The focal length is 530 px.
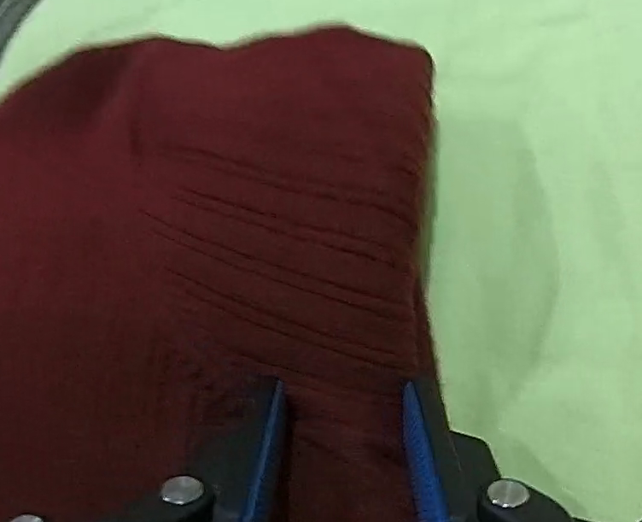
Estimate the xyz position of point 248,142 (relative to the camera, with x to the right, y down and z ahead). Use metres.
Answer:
(-0.022, -0.035, 0.154)

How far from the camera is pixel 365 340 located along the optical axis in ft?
0.39

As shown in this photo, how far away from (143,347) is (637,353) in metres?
0.13

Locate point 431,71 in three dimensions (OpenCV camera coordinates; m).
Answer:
(0.034, -0.060, 0.156)

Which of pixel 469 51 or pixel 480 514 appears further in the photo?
pixel 469 51

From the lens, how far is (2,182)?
0.602 feet

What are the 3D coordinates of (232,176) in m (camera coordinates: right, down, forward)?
(-0.025, -0.024, 0.147)

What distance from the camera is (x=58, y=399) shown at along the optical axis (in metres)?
0.12

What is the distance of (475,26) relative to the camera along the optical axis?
0.21 metres

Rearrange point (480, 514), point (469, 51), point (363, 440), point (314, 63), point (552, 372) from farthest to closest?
point (469, 51) → point (314, 63) → point (552, 372) → point (363, 440) → point (480, 514)

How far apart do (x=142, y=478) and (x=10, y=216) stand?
0.11 m

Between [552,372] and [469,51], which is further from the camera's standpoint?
[469,51]

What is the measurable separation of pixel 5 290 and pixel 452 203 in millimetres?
149

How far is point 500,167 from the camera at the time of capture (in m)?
0.17

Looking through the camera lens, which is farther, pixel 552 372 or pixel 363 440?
pixel 552 372

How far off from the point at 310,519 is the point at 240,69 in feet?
0.49

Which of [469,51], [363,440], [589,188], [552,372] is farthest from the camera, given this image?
[469,51]

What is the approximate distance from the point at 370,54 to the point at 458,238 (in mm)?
68

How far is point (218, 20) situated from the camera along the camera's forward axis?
11.44 inches

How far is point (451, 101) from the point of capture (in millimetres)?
196

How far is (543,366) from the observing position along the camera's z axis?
131 mm

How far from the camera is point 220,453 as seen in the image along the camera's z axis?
8.8cm

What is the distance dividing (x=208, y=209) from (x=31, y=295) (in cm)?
6.1
